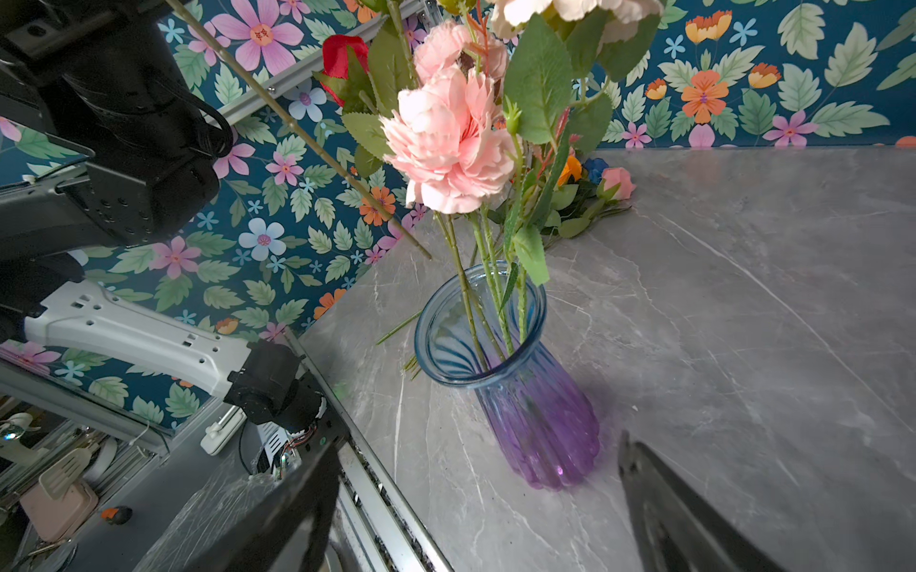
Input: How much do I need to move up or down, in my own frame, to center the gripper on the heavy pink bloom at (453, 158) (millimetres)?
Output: Up 65 mm.
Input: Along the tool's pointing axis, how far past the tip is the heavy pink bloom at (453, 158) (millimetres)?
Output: 101 mm.
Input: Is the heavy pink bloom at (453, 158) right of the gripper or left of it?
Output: Left.
